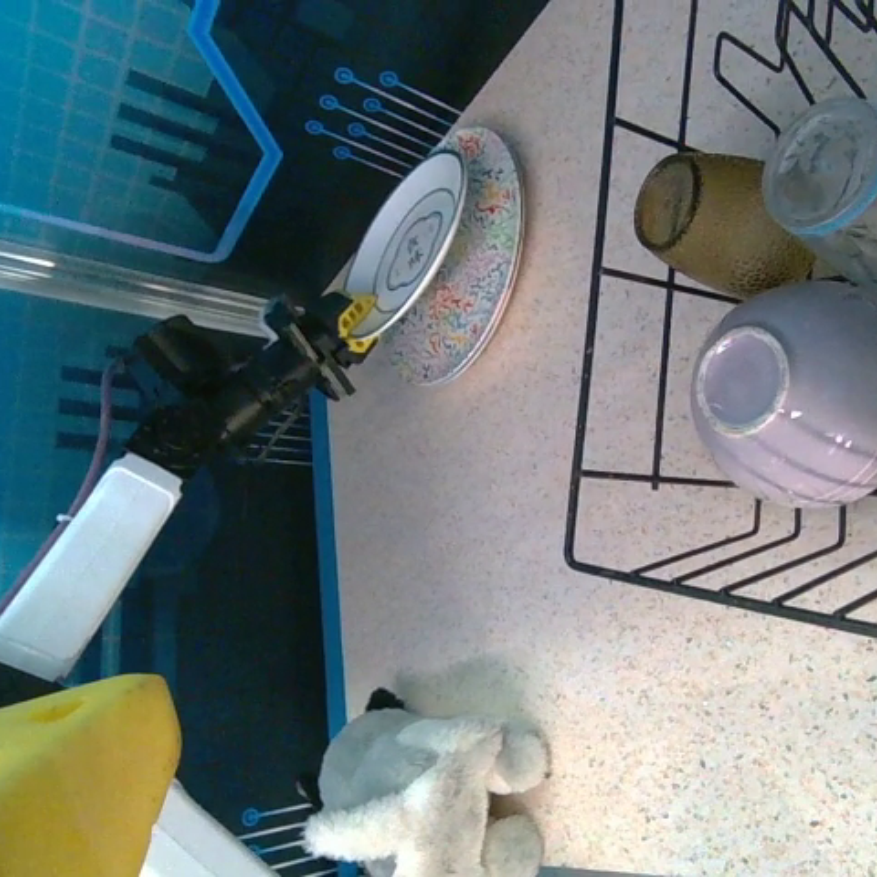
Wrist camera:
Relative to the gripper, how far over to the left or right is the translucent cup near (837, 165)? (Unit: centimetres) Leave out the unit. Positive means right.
12.8
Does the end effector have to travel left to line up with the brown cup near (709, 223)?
Nope
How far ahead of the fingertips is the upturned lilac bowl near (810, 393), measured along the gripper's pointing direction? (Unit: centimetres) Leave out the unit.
22.0
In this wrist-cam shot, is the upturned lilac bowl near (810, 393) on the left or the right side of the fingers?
right
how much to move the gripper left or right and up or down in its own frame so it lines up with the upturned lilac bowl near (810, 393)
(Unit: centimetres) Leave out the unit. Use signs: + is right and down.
(12.4, 4.4)
